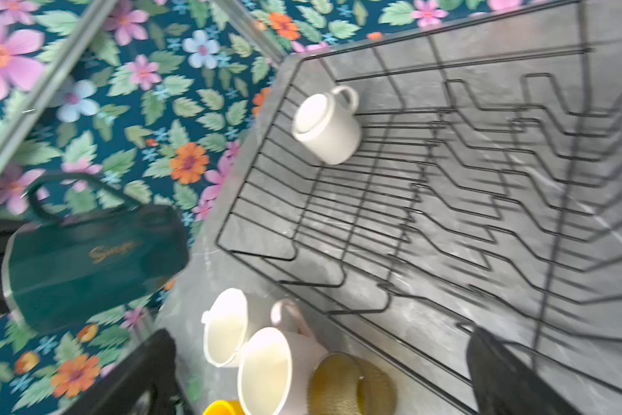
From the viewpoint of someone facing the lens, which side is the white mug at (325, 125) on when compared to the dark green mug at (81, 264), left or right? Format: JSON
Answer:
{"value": "left"}
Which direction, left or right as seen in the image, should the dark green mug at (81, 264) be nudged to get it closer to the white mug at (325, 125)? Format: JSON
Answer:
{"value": "right"}
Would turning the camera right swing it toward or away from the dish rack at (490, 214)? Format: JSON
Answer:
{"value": "toward"}
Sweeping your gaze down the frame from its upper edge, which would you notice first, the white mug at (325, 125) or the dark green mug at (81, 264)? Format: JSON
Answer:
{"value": "the white mug"}
